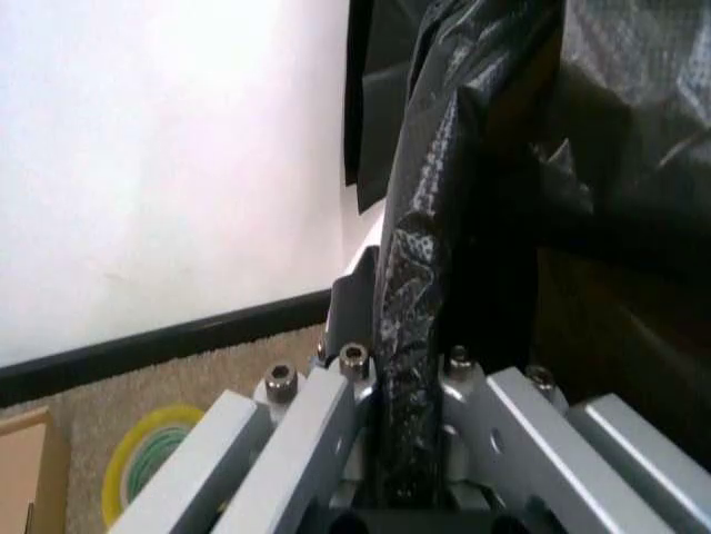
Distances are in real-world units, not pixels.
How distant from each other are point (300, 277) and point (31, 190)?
28.8cm

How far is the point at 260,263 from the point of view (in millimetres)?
461

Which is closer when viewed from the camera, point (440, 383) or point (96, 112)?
point (440, 383)

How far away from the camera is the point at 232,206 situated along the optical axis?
401 millimetres

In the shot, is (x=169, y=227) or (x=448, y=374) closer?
(x=448, y=374)

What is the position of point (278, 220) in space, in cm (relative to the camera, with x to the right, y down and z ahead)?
(-8.9, -4.4, 43.3)

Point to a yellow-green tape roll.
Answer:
(146, 473)

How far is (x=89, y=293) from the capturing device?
39.7cm

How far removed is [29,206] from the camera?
0.324 meters

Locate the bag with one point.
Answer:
(417, 224)

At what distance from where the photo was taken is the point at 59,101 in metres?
0.289

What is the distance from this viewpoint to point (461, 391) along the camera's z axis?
9.0 centimetres

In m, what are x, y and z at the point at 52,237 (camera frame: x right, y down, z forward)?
(-0.293, -0.023, 0.348)

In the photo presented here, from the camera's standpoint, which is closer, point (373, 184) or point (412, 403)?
point (412, 403)

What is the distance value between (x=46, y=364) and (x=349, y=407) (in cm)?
50.4

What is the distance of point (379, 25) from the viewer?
300mm

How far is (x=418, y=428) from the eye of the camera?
0.292 feet

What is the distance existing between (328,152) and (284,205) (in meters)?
0.069

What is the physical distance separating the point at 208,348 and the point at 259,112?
27.1 cm
